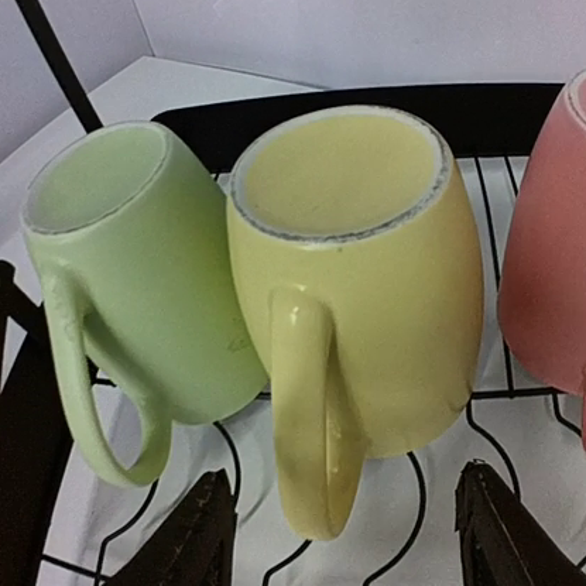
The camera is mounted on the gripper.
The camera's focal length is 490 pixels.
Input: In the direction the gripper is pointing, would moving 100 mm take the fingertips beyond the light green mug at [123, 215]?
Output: yes
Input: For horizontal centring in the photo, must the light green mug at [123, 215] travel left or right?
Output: right
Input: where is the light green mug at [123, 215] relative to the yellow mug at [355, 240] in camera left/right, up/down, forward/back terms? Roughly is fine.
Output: left 63 mm, then up 7 mm, then forward 21 mm
